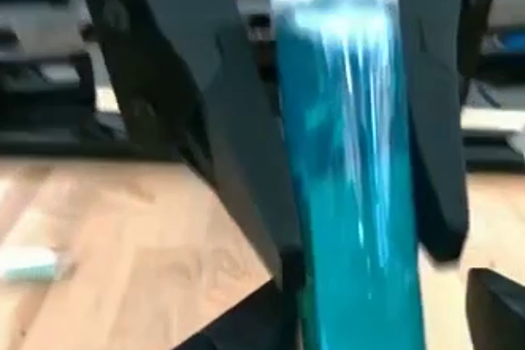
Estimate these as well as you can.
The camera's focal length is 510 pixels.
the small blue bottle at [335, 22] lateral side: left
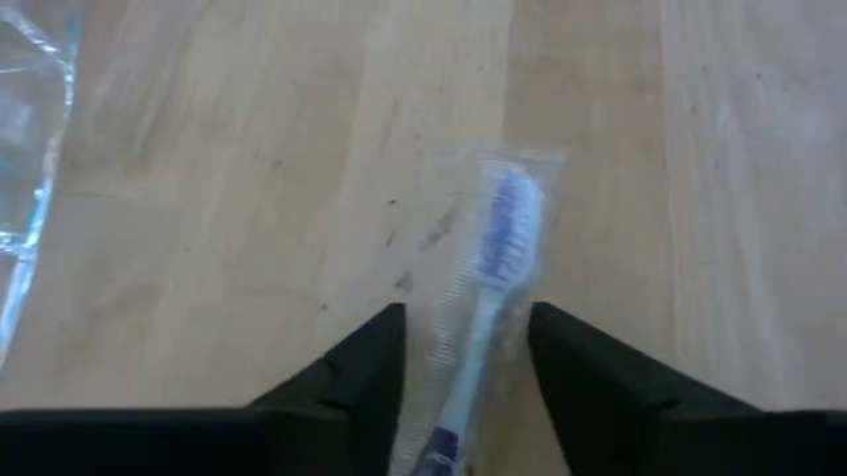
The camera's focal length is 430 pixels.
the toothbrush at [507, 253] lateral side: right
